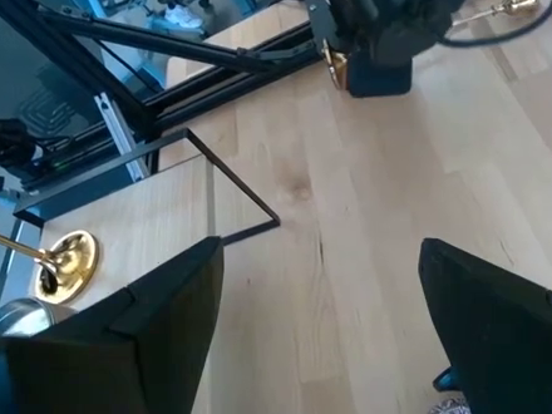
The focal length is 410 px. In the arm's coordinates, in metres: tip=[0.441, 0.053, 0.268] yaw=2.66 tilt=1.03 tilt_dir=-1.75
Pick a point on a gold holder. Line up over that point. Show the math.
Gold holder: pixel (68, 261)
Where the gripper would land: (458, 392)
Gap right in the picture ≈ -0.289 m
Gap up in the picture ≈ 0.101 m
Picture right, in the arm's axes = (cos(yaw), sin(yaw)) = (cos(2.66), sin(2.66)) = (-0.886, 0.463)
Picture up, in the arm's axes = (-sin(yaw), cos(yaw)) = (-0.463, -0.886)
Move = gap right × picture right + gap up × picture up = -0.289 × (-0.886, 0.463) + 0.101 × (-0.463, -0.886) = (0.209, -0.223) m
Target = tip + move = (0.441, 0.053) + (0.209, -0.223) = (0.650, -0.170) m
Distance to move = √(0.209² + (-0.223)²) = 0.306 m
Already lined up (within 0.02 m)? 0.306 ≥ 0.02, so no
